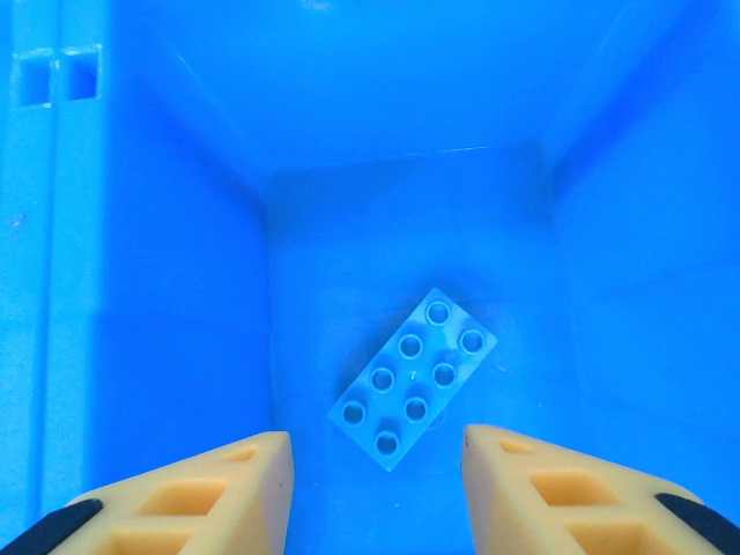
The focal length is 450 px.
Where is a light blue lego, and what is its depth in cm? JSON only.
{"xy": [430, 357], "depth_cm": 16.4}
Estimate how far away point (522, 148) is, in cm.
19.3
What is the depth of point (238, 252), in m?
0.164
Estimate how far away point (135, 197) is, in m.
0.104
